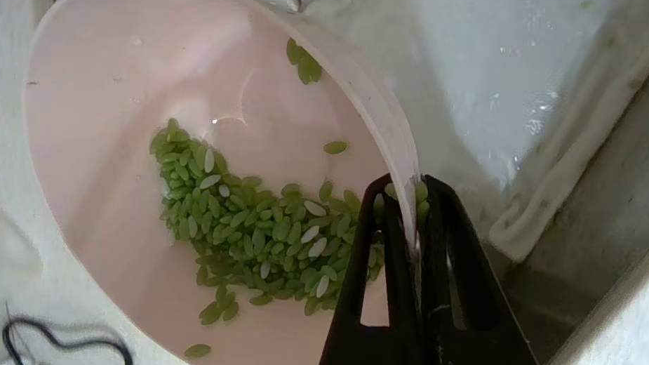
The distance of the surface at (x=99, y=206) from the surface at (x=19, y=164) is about 27.1 centimetres.
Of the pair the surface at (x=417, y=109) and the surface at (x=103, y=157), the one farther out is the surface at (x=417, y=109).
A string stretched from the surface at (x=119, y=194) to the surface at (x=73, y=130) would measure 3.1 centimetres.
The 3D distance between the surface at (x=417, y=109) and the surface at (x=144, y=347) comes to 34.1 centimetres.
